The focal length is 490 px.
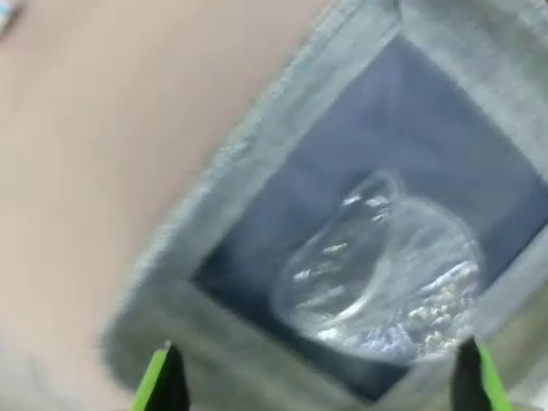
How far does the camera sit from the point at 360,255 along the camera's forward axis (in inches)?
11.14

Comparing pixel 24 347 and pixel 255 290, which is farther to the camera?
pixel 24 347

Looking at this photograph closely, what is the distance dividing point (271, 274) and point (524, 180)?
0.571 feet

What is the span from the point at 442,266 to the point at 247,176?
0.126 metres

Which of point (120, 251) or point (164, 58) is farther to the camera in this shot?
point (120, 251)

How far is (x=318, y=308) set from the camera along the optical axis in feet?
0.956

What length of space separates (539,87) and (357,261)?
0.504ft

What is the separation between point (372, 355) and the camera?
0.291 meters

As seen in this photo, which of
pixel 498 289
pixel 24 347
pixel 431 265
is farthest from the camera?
pixel 24 347

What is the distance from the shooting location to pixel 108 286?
0.317 m

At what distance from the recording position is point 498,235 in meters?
0.296

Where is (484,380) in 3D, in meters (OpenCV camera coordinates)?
(0.054, 0.044, 0.111)

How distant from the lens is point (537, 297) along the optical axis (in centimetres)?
29.5

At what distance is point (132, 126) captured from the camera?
0.952 ft

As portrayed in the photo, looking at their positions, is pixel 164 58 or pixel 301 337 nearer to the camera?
pixel 164 58

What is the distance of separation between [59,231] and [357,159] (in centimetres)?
20.1

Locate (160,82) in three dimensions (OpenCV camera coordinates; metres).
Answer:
(-0.069, -0.075, 0.283)

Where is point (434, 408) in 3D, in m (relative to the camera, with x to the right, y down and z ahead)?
(0.113, 0.143, 0.311)

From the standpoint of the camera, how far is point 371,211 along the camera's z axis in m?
0.285

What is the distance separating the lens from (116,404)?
1.125 ft

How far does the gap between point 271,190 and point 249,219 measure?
0.023 meters

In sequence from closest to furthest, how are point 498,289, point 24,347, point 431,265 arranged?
point 431,265, point 498,289, point 24,347

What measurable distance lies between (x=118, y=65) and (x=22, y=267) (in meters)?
0.160
